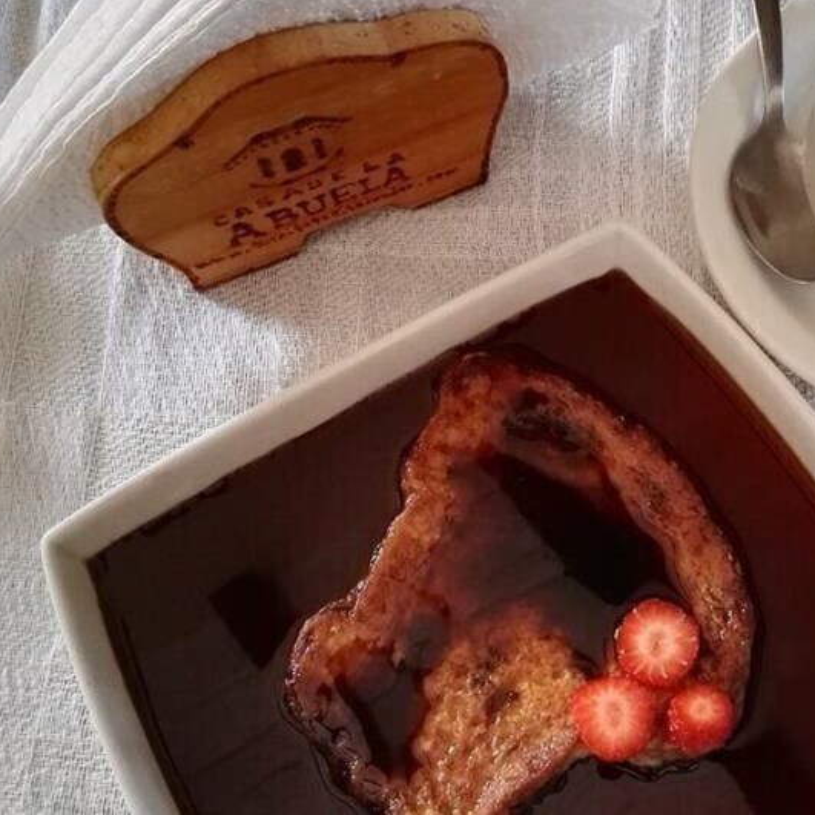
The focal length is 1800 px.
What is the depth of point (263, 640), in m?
0.482
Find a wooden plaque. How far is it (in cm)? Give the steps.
Position in the image: (303, 138)
Edge pixels: (106, 212), (502, 65)
Size in pixels = √((502 − 106)² + (212 − 65)²) = 422 px
True size ≈ 11.3 cm
Distance from the camera = focal length × true size ÷ size in pixels = 1800 × 11.3 ÷ 422 = 48.2 cm
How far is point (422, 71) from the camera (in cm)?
47.7
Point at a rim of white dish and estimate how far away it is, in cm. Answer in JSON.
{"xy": [441, 338], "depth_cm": 49.8}
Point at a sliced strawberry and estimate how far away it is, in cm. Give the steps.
Position in the image: (614, 717)
Edge pixels: (580, 688), (645, 745)
Size in pixels = √((645 − 580)² + (745 − 688)²) = 86 px
True size ≈ 2.3 cm
Distance from the camera = focal length × true size ÷ size in pixels = 1800 × 2.3 ÷ 86 = 48.1 cm
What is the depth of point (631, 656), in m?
0.480
